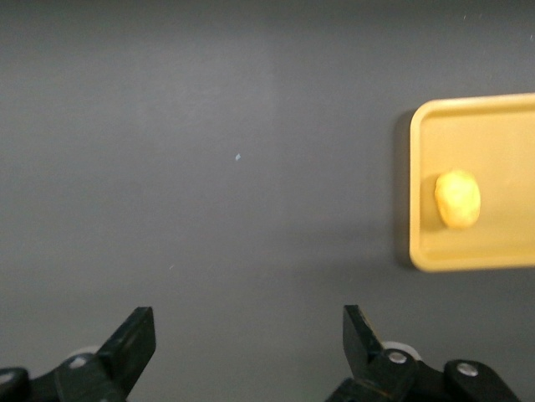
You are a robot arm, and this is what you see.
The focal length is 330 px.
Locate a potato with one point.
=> (457,198)
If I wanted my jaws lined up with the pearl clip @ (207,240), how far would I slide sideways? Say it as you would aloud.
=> Not in this picture.
